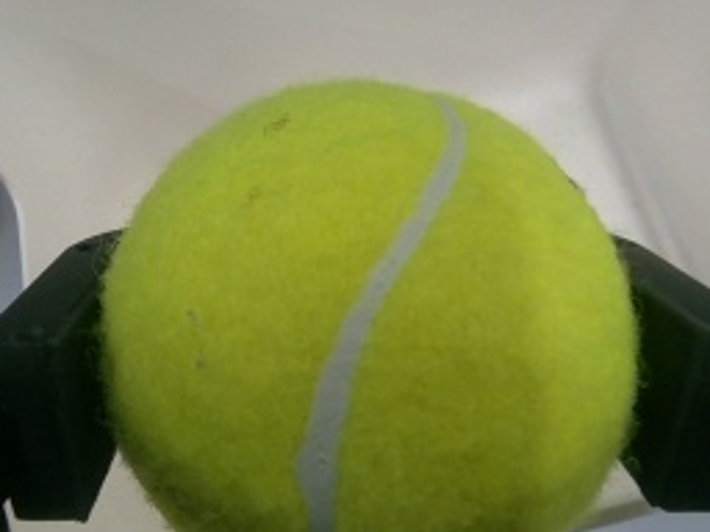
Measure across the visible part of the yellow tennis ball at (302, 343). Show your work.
Real size: about 6.4 cm
Opposite edges: (106, 343), (633, 343)
Size in the image = 633 - 106 = 527 px
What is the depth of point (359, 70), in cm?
25.6
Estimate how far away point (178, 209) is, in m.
0.07
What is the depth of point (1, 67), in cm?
19.2
